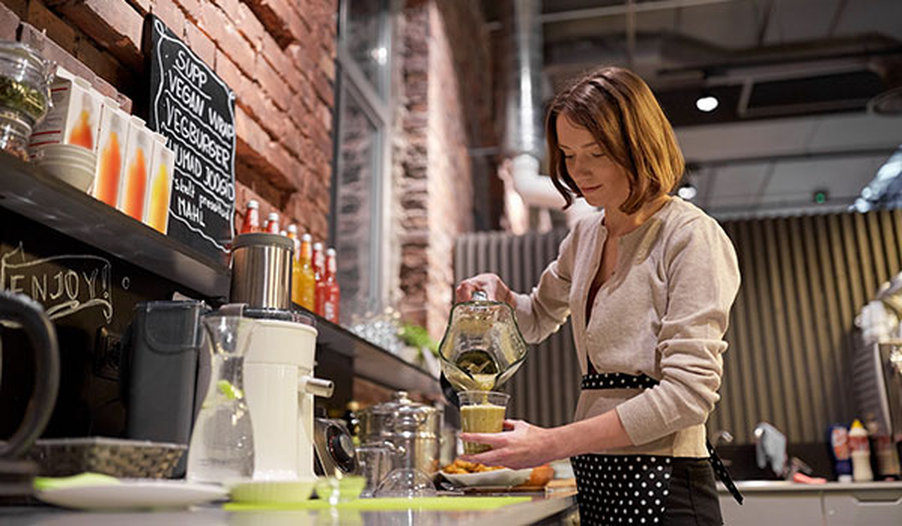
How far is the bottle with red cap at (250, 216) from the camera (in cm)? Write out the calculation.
Edges: (256, 200), (247, 233)
True span ~ 9.0 cm
Span in the image = sqrt((256 - 247)**2 + (233 - 200)**2) = 34 px
Focal length ~ 800 px
Distance = focal length * true span / span in the image = 800 * 9.0 / 34 = 211.8 cm
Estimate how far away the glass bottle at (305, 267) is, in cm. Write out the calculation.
Edges: (305, 233), (305, 308)
True span ~ 21.7 cm
Span in the image = 308 - 233 = 75 px
Distance = focal length * true span / span in the image = 800 * 21.7 / 75 = 231.5 cm
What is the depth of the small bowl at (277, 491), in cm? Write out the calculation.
Edges: (229, 492), (313, 491)
True span ~ 11.8 cm
Span in the image = sqrt((313 - 229)**2 + (492 - 491)**2) = 84 px
Distance = focal length * true span / span in the image = 800 * 11.8 / 84 = 112.4 cm
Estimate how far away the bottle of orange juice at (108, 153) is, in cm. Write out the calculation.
Edges: (116, 102), (104, 203)
True span ~ 18.2 cm
Span in the image = sqrt((116 - 104)**2 + (203 - 102)**2) = 102 px
Distance = focal length * true span / span in the image = 800 * 18.2 / 102 = 142.7 cm
